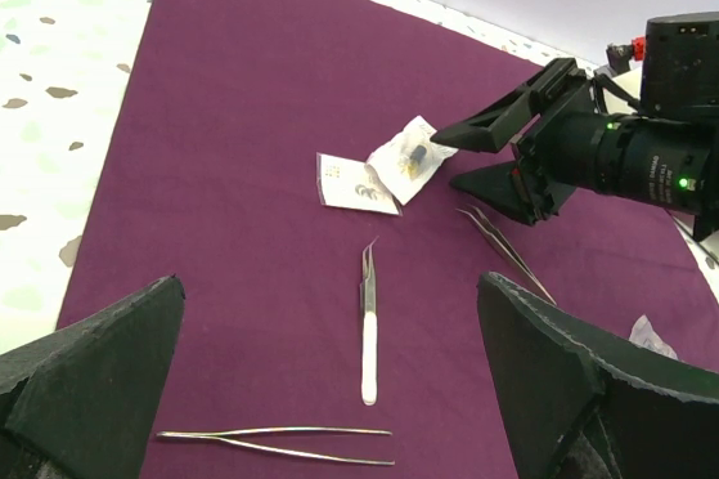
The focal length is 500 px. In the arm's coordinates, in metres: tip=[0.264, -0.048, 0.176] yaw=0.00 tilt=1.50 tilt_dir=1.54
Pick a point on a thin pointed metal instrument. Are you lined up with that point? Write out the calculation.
Thin pointed metal instrument: pixel (228, 435)
Spot straight below the gripper: (217, 416)
Gap right in the picture ≈ 0.007 m
Gap up in the picture ≈ -0.009 m
Picture right, in the arm's axes = (cos(yaw), sin(yaw)) = (cos(0.00), sin(0.00)) = (1.000, 0.000)
Picture up, in the arm's axes = (-sin(yaw), cos(yaw)) = (0.000, 1.000)
Move = gap right · picture right + gap up · picture up = 0.007 · (1.000, 0.000) + (-0.009) · (0.000, 1.000) = (0.007, -0.009) m
New position = tip + move = (0.264, -0.048) + (0.007, -0.009) = (0.271, -0.057) m
Distance to move = √(0.007² + (-0.009)²) = 0.011 m
Lined up (within 0.02 m)? 0.011 < 0.02, so yes
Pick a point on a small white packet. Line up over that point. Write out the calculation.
Small white packet: pixel (405, 162)
Spot straight below the gripper: (217, 416)
Gap right in the picture ≈ 0.127 m
Gap up in the picture ≈ 0.223 m
Picture right, in the arm's axes = (cos(yaw), sin(yaw)) = (cos(0.00), sin(0.00)) = (1.000, 0.000)
Picture up, in the arm's axes = (-sin(yaw), cos(yaw)) = (0.000, 1.000)
Move = gap right · picture right + gap up · picture up = 0.127 · (1.000, 0.000) + 0.223 · (0.000, 1.000) = (0.127, 0.223) m
New position = tip + move = (0.264, -0.048) + (0.127, 0.223) = (0.391, 0.175) m
Distance to move = √(0.127² + 0.223²) = 0.257 m
Lined up already (within 0.02 m)? 0.257 ≥ 0.02, so no
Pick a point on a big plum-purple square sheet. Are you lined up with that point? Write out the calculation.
Big plum-purple square sheet: pixel (268, 66)
Spot straight below the gripper: (217, 416)
Gap right in the picture ≈ -0.004 m
Gap up in the picture ≈ 0.295 m
Picture right, in the arm's axes = (cos(yaw), sin(yaw)) = (cos(0.00), sin(0.00)) = (1.000, 0.000)
Picture up, in the arm's axes = (-sin(yaw), cos(yaw)) = (0.000, 1.000)
Move = gap right · picture right + gap up · picture up = -0.004 · (1.000, 0.000) + 0.295 · (0.000, 1.000) = (-0.004, 0.295) m
New position = tip + move = (0.264, -0.048) + (-0.004, 0.295) = (0.260, 0.247) m
Distance to move = √((-0.004)² + 0.295²) = 0.295 m
Lined up (within 0.02 m)? 0.295 ≥ 0.02, so no
